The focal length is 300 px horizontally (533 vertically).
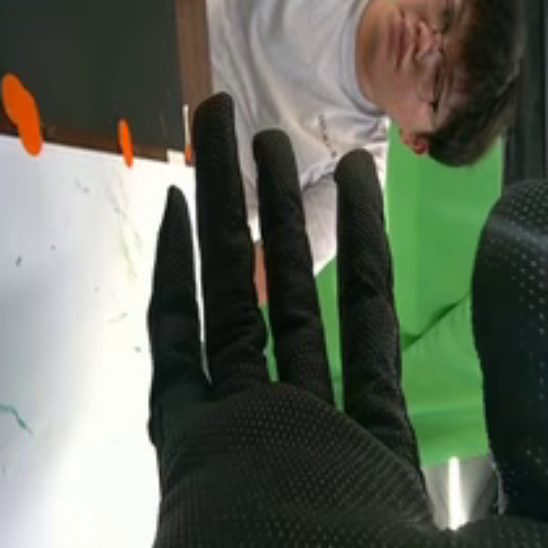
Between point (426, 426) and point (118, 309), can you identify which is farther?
point (426, 426)

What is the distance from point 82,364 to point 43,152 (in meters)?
0.065

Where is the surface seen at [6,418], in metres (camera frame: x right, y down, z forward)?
(-0.111, 0.034, 0.120)

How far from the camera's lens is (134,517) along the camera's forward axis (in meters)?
0.198

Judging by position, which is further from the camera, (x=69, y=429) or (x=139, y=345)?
(x=139, y=345)

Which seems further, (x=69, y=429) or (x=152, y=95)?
(x=152, y=95)

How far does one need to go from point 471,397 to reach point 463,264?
0.340 meters

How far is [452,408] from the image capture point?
133.9 centimetres

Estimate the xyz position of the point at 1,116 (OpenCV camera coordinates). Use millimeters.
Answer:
(-120, -39, 127)

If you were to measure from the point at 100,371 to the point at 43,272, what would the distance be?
4.7 centimetres

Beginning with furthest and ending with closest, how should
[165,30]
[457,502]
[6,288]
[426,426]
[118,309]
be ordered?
[457,502]
[426,426]
[165,30]
[118,309]
[6,288]

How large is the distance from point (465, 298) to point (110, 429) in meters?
1.508

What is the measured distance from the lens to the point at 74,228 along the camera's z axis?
0.161 meters

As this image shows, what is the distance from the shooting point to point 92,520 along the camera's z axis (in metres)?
0.160

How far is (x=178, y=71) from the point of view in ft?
1.071

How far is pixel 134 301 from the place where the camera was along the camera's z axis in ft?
0.687

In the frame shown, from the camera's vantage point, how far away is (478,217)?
132.0 cm

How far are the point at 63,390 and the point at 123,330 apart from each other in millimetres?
50

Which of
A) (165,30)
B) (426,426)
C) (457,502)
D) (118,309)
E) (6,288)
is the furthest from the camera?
(457,502)

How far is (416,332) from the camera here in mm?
1368

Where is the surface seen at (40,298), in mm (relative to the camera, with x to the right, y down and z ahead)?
(-112, 7, 139)

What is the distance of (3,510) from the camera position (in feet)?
0.386

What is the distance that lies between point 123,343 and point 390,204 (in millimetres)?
1354
